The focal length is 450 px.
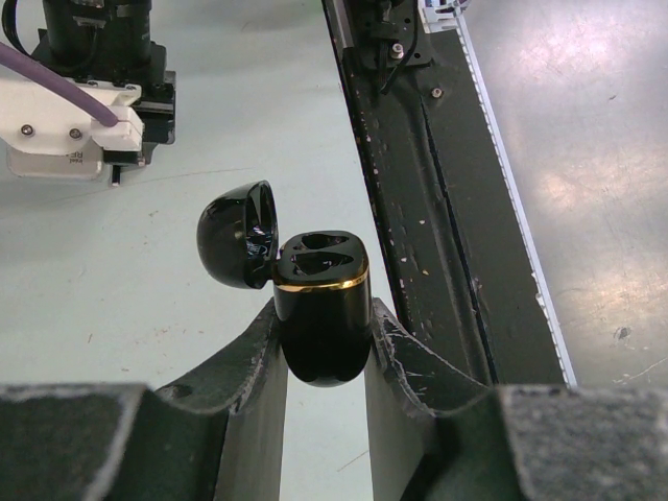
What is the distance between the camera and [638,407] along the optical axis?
3.3 centimetres

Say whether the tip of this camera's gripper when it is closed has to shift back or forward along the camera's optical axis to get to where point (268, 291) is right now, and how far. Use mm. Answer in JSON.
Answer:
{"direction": "forward", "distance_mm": 219}

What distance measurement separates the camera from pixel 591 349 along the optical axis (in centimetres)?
38.2

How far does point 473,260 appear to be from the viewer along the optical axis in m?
0.39

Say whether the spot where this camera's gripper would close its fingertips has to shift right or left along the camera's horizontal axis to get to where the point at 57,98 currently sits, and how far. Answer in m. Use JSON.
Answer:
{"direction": "left", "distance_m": 0.133}

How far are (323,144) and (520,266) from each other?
0.21 metres

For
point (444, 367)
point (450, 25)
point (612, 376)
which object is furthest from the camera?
point (450, 25)

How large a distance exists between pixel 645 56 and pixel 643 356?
0.31 meters

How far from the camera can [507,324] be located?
379 mm

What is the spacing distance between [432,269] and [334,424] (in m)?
0.15

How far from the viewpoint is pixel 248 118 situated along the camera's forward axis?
1.336 feet

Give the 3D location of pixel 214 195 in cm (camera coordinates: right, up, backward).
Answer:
(-10.3, 4.7, -38.6)

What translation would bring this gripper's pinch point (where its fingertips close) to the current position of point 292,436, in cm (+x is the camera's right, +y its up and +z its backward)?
(-3.1, -12.4, -19.5)

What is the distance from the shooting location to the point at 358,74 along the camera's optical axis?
42.7cm

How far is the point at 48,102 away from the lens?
21.7cm

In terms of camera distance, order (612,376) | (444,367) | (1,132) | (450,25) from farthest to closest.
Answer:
1. (450,25)
2. (612,376)
3. (1,132)
4. (444,367)

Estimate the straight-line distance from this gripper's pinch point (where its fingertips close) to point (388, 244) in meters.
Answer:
0.25

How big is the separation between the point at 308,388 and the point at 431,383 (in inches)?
11.40

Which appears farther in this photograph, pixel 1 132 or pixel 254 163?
pixel 254 163

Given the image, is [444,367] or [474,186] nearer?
[444,367]

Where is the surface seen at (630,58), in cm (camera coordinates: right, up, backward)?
(31.1, 20.1, -46.5)

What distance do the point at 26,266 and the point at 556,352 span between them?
440 millimetres

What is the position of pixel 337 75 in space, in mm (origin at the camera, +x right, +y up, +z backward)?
(3, 167, -428)

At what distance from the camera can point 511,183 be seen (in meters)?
0.41

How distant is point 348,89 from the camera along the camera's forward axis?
42.8 centimetres

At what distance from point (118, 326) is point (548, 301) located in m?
0.36

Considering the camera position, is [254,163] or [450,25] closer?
[254,163]
